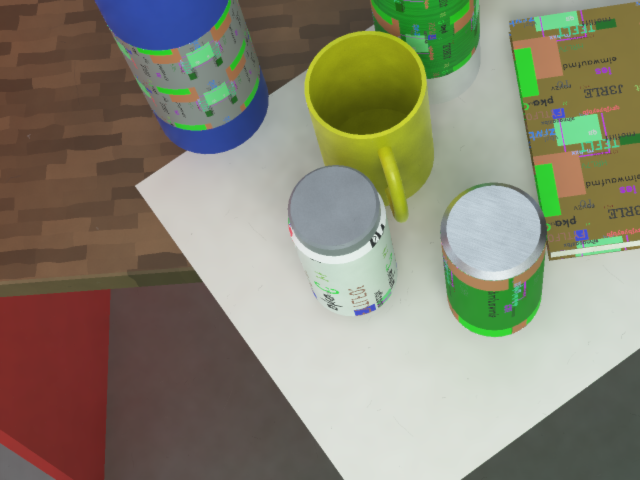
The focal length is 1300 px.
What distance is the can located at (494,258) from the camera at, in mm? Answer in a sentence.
The distance from the camera to the can located at (494,258) is 798 mm.

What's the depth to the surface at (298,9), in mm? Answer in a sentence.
The camera's distance to the surface at (298,9) comes out to 1028 mm.

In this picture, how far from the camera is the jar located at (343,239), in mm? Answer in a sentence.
In this image, the depth of the jar located at (343,239) is roughly 809 mm.

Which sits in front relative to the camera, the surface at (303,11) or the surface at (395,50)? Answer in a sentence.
Between the surface at (303,11) and the surface at (395,50), the one that comes first in depth is the surface at (395,50).

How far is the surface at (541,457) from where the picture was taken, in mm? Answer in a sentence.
The scene depth at the surface at (541,457) is 1621 mm.

